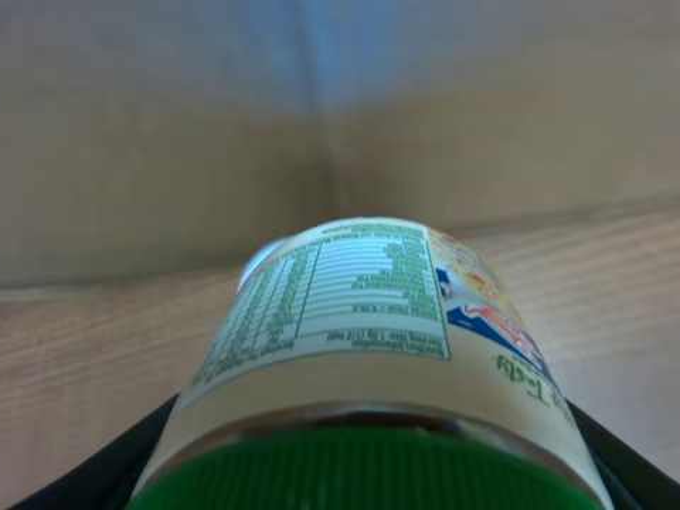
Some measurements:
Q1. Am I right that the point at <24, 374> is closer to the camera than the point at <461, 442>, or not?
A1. nope

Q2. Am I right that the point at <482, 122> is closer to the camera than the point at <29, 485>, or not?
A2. yep

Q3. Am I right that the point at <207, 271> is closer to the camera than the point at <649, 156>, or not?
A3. nope

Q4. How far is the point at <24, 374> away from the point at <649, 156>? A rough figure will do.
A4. 35 cm

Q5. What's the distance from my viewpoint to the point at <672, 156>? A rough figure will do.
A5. 22 cm

